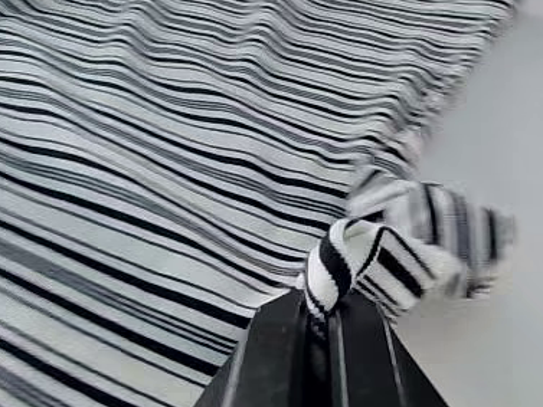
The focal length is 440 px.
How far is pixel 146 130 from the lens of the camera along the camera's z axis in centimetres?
21.9

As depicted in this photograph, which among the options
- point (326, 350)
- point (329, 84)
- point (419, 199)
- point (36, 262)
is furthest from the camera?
point (329, 84)

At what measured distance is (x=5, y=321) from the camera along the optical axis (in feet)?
0.486

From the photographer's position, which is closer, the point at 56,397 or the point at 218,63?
the point at 56,397

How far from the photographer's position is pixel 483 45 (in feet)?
0.844

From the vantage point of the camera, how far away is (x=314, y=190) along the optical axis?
17.9 cm

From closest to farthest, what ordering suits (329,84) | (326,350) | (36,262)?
1. (326,350)
2. (36,262)
3. (329,84)

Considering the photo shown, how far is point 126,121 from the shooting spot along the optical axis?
224 mm

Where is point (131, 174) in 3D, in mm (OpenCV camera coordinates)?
(-57, -11, 196)

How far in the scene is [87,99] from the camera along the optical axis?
0.790ft

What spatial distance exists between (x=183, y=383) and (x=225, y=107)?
14.1 centimetres

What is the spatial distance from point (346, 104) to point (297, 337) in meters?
0.172

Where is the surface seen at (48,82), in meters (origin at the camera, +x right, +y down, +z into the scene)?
(-0.114, -0.060, 0.257)

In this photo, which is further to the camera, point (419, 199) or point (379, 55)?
point (379, 55)

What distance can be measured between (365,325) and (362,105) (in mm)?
168

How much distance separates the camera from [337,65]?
25.3 centimetres

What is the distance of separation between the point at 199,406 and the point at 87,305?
3.84 inches

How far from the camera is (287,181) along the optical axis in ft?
0.606

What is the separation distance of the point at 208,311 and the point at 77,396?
0.043m

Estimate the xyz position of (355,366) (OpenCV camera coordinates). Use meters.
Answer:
(0.013, 0.025, 0.064)

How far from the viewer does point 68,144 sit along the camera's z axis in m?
0.215

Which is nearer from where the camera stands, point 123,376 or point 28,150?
point 123,376
